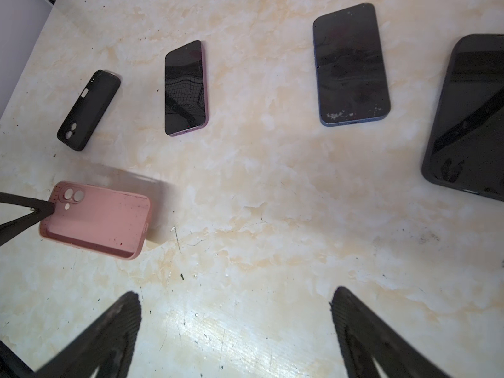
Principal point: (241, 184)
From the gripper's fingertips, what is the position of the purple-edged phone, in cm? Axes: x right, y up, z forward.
-7.1, 13.9, 22.3
